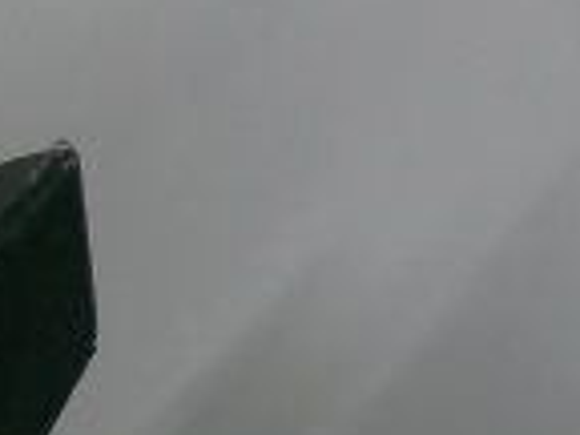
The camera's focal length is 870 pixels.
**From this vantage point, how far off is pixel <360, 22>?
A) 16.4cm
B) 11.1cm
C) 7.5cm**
A)

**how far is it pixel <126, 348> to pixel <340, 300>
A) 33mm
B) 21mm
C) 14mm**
A)

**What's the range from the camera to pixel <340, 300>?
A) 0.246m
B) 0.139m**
B)

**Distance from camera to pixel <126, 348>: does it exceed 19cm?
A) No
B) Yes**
A)

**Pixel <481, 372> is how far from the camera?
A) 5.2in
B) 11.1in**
A)

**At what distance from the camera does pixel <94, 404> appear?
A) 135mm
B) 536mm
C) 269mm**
A)

